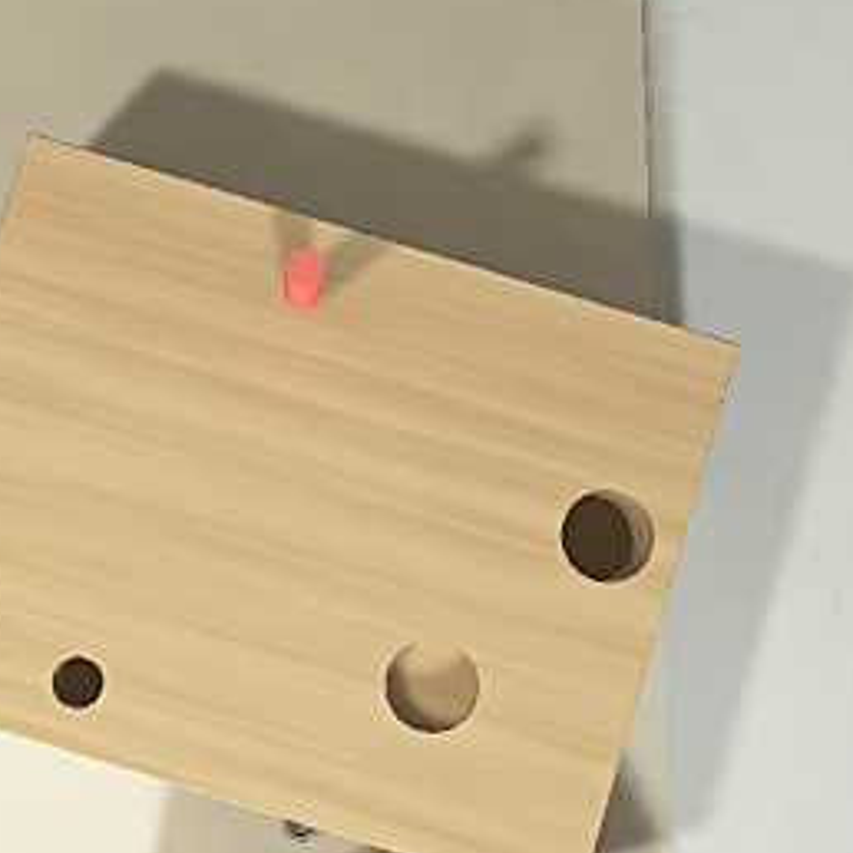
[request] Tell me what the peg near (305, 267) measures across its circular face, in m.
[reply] 0.009
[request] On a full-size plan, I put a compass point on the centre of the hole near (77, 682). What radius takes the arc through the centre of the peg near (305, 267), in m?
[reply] 0.110
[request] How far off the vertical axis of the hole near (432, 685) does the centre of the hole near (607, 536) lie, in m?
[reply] 0.056
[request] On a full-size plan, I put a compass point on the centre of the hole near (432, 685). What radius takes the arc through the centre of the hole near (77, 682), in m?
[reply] 0.086
